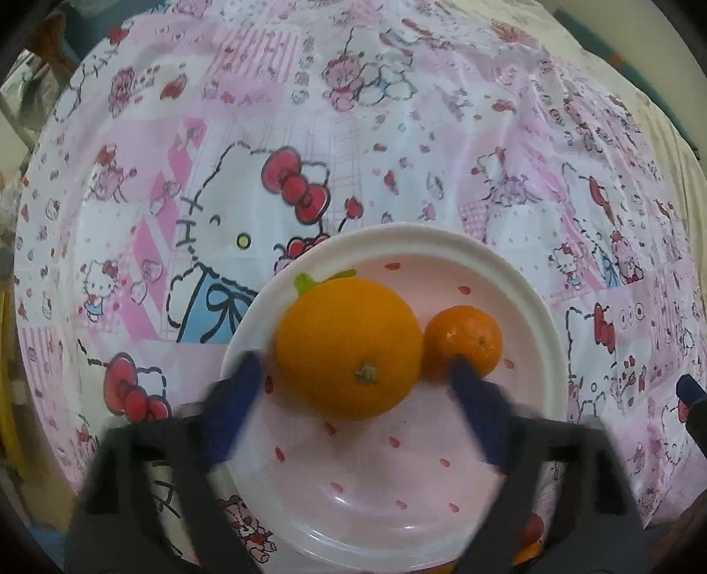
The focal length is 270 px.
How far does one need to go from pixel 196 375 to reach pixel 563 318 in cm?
23.7

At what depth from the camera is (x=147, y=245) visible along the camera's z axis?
0.125 m

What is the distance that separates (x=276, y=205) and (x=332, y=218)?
3.4 cm

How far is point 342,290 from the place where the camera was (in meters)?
0.108

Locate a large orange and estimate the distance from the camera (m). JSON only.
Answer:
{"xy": [349, 349], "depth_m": 0.094}

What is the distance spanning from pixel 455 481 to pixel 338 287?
0.450 feet

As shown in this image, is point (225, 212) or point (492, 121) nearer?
point (225, 212)

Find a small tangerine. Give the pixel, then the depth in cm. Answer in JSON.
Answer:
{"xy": [464, 342], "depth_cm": 12.0}

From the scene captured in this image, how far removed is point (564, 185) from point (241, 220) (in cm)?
28.5

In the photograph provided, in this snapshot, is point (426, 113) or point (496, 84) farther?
point (496, 84)

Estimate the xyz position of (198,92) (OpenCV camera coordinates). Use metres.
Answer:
(-0.132, -0.161, 0.158)

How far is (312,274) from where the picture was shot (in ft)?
0.425

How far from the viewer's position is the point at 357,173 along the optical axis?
0.534 feet

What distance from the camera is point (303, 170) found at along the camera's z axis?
0.161 m

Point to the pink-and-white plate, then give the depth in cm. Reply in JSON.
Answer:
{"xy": [442, 243], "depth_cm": 14.7}

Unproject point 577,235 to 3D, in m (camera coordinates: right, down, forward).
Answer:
(0.197, -0.043, 0.179)

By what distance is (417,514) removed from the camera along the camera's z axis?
11.4cm

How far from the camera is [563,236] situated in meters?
0.176

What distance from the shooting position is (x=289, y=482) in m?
0.108

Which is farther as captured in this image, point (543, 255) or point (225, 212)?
point (543, 255)
